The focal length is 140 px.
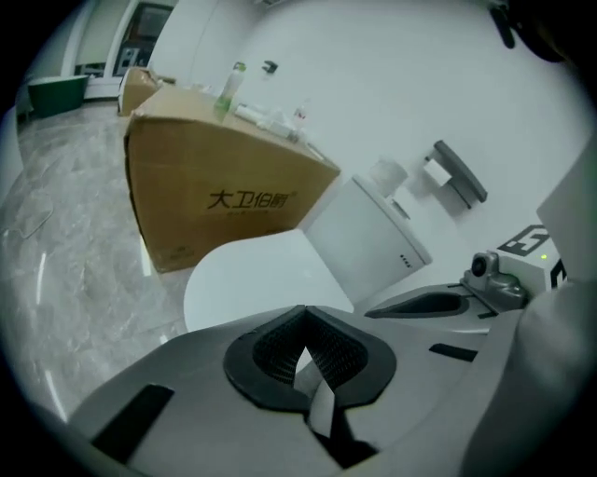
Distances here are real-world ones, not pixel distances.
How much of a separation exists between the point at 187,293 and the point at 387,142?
2.901 feet

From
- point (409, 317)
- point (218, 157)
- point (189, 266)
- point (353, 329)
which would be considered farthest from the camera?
point (189, 266)

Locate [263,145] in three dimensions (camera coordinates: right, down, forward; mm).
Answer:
(-110, -262, 357)

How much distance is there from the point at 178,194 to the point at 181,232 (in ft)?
0.543

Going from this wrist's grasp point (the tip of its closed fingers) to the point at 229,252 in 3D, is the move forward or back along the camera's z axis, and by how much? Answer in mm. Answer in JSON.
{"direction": "forward", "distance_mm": 235}

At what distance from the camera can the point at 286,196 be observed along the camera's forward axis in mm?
623

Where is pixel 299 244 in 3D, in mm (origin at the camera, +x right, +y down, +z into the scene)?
(-7, 27, 487)

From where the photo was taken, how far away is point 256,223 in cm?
64.7

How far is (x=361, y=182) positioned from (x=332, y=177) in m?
0.337

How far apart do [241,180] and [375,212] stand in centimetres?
42.8

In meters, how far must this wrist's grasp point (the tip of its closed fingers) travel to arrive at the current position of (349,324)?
0.043

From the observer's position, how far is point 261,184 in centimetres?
48.5

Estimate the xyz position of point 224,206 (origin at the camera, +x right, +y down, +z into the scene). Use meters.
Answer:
(-0.273, -0.107, 0.456)

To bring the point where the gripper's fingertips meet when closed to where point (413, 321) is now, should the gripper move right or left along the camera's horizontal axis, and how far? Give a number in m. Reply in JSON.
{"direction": "right", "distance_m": 0.075}

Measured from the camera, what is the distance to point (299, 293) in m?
0.376

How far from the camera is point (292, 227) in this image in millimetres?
902

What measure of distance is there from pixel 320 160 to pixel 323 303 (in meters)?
0.571

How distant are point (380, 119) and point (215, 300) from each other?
36.45 inches

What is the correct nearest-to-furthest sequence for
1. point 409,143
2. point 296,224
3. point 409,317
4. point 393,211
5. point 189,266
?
point 409,317 → point 393,211 → point 409,143 → point 189,266 → point 296,224

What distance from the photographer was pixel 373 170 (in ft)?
1.265

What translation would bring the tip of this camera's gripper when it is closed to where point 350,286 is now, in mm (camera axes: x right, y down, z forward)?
(159, 119, 347)

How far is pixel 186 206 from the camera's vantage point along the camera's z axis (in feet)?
1.164

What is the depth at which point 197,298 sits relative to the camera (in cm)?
23.9

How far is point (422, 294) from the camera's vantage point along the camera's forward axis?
0.115m

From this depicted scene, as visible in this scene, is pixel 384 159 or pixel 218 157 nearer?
pixel 218 157

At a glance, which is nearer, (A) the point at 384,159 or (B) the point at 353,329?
(B) the point at 353,329

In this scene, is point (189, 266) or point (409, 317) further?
point (189, 266)
